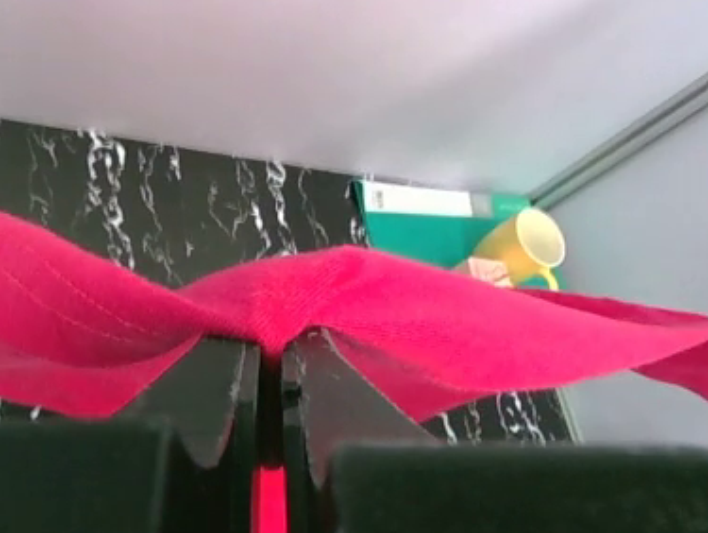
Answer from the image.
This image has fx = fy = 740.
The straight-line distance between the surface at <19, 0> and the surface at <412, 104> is 44.5 centimetres.
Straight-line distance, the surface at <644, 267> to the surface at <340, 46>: 53.6 centimetres.
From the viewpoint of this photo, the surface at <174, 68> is 70.4 centimetres away.
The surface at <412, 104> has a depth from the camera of 85.5 centimetres.
